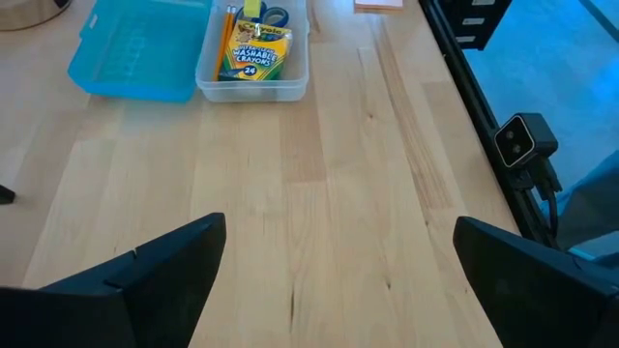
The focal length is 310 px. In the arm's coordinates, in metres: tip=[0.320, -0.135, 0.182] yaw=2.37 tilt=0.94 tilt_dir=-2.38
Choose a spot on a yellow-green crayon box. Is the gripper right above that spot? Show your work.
Yellow-green crayon box: pixel (256, 52)
Going straight down, the gripper lands at: (315, 321)
Gap right in the image ≈ -0.073 m
Gap up in the image ≈ 0.292 m
Image right, in the arm's axes = (cos(yaw), sin(yaw)) = (cos(2.37), sin(2.37)) = (-0.717, 0.697)
Image up, in the arm's axes = (-sin(yaw), cos(yaw)) = (-0.697, -0.717)
Move = gap right × image right + gap up × image up = -0.073 × (-0.717, 0.697) + 0.292 × (-0.697, -0.717) = (-0.151, -0.260) m
New position = tip + move = (0.320, -0.135) + (-0.151, -0.260) = (0.169, -0.395) m
Length of the move = √((-0.151)² + (-0.260)²) = 0.301 m
Lined up (within 0.02 m)? 0.301 ≥ 0.02, so no
